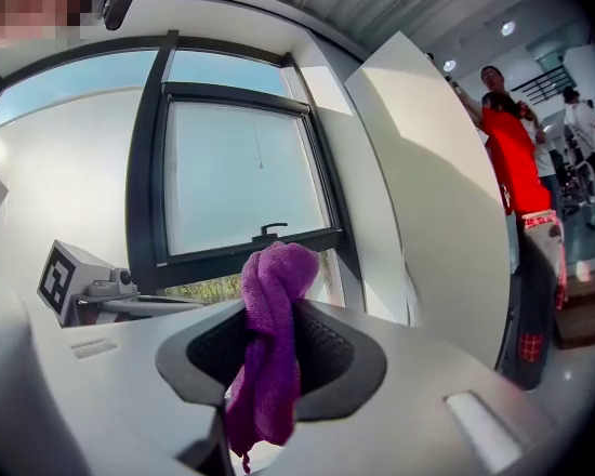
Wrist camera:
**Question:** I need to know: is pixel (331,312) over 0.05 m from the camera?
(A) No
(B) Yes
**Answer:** (B)

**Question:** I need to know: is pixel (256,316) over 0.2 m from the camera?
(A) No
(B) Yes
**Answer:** (A)

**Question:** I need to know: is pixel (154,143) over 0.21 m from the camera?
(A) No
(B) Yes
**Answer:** (B)

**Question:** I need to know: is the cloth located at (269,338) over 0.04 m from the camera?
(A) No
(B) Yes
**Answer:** (B)

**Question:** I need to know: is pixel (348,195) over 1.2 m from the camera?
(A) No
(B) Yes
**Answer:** (A)

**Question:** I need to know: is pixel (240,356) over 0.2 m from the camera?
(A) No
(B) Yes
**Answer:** (A)

